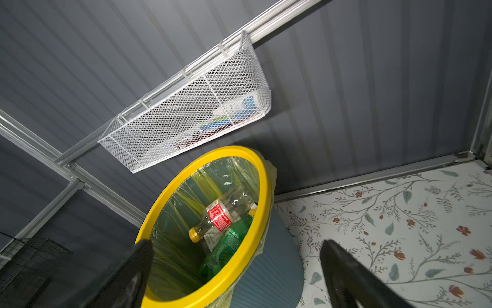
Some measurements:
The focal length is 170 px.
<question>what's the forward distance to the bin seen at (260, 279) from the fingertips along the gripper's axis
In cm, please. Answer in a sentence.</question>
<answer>The bin seen at (260, 279) lies ahead of the gripper tips, along the gripper axis, by 8.6 cm.</answer>
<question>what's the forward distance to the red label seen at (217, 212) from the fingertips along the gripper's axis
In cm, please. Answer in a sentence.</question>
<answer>The red label seen at (217, 212) lies ahead of the gripper tips, along the gripper axis, by 21.4 cm.</answer>
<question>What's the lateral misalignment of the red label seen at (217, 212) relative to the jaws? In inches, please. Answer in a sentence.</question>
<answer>To be in line with the red label seen at (217, 212), the fingertips should slide 1.5 in to the left.</answer>
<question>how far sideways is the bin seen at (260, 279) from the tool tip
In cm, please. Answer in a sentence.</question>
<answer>The left/right displacement of the bin seen at (260, 279) relative to the tool tip is 3.7 cm to the right.</answer>
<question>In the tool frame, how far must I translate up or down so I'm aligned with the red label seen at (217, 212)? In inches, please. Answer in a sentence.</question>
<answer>The gripper's vertical error to the red label seen at (217, 212), expressed in its own frame, is 7.5 in down.</answer>
